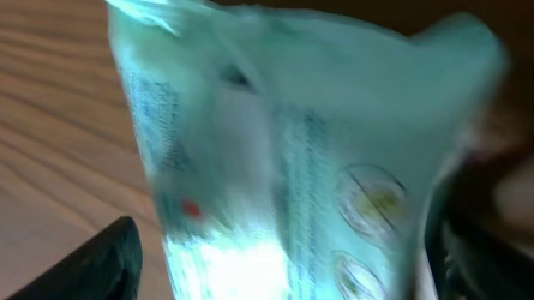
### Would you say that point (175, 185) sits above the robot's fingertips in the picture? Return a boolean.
True

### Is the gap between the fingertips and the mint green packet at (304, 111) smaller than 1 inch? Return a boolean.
False

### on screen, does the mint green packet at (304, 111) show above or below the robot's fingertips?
Above

